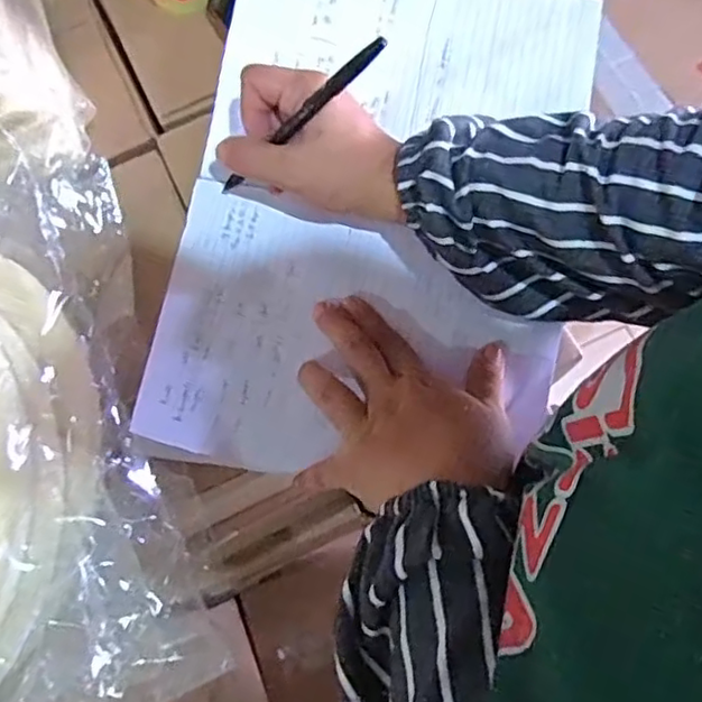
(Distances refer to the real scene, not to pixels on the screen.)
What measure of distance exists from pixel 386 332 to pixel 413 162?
103 millimetres

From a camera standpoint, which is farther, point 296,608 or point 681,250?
point 296,608

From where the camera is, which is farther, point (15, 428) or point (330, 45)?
point (330, 45)

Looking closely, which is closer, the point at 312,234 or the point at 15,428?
the point at 15,428

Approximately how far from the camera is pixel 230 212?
44.9cm

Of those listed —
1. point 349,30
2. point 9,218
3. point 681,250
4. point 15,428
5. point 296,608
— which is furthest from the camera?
point 296,608

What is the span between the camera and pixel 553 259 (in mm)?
371

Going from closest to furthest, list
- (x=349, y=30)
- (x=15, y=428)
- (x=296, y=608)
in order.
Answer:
(x=15, y=428) → (x=349, y=30) → (x=296, y=608)

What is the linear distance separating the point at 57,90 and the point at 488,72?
0.28 meters

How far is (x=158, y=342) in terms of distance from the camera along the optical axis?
1.385 feet

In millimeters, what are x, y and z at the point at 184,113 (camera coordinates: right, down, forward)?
(-115, -164, 475)

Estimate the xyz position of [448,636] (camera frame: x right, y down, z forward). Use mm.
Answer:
(40, 118, 289)

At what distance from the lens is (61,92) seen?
1.460 feet

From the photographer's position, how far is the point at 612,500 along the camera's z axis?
0.23 meters

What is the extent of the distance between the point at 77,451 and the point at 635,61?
0.55 m

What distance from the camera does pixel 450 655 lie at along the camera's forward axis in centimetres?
28.4

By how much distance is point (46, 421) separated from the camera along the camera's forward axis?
1.217ft

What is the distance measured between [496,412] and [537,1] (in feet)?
0.93

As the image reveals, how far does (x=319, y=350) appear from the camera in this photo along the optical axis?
0.44 m

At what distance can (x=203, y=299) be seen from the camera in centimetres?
43.5

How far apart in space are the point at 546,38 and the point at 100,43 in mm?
317

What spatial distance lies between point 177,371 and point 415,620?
20.6 cm

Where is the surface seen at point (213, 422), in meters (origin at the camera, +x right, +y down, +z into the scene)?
(-0.082, 0.043, 0.417)
